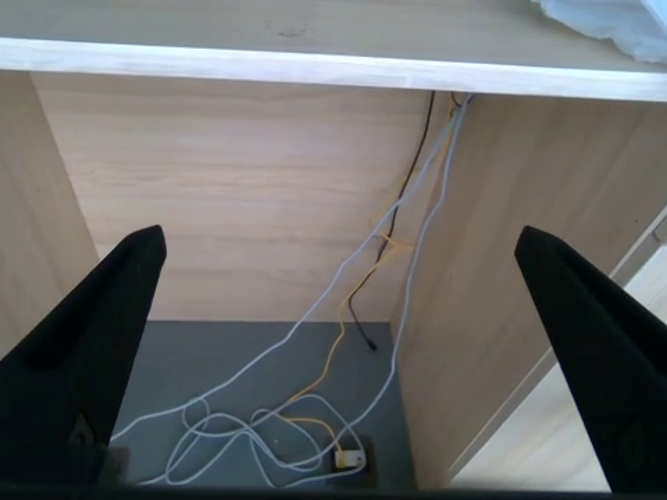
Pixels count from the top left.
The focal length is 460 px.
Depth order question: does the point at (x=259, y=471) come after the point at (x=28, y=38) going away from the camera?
Yes.

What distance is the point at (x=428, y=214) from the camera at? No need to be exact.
1002mm, roughly.

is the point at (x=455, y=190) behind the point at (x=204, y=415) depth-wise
No.

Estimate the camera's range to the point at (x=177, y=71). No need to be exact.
Roughly 256mm.

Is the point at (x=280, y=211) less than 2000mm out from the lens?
Yes.

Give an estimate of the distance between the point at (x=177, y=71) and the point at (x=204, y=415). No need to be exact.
Approximately 984mm.

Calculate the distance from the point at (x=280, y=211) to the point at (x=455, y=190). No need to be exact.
Around 360mm, point to point.

